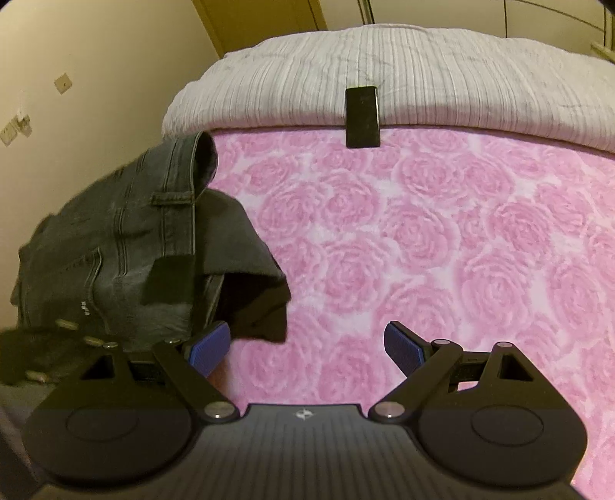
How far is the spot at pixel column 310, row 117 from me, looking through this camera? Round it.
approx. 0.61 m
Check which of the dark grey denim jeans located at column 115, row 246 and the pink rose-patterned bedspread located at column 423, row 250 is farther from the camera.
the pink rose-patterned bedspread
How far off is the spot at pixel column 443, row 406 from whoever took this picture? Round it.
approx. 0.05 m
How far off is the dark grey denim jeans located at column 115, row 246 from the spot at pixel column 443, row 406? Round it.
approx. 0.34 m
distance camera the spot at pixel column 359, row 309
Round it.
approx. 0.36 m
is the spot at pixel column 393, row 112 closer than 1 m to the camera
yes
How far back from the lens is the spot at pixel column 140, row 65? Round it.
approx. 1.19 m
